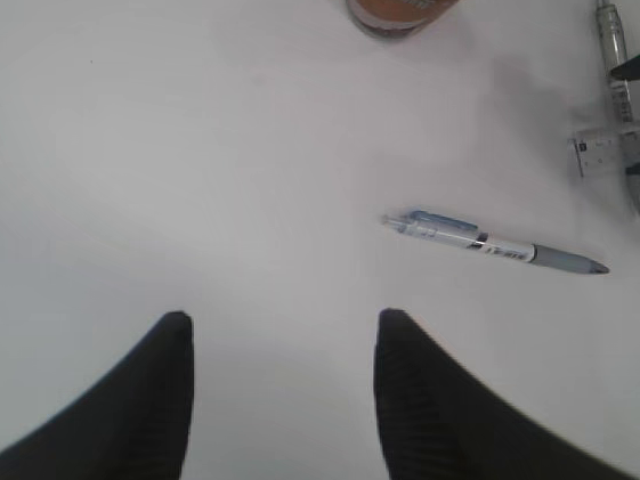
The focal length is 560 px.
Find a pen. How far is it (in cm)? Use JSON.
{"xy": [420, 225], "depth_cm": 31.0}
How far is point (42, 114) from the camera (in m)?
0.281
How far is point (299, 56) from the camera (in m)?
0.311
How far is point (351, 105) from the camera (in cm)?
31.6
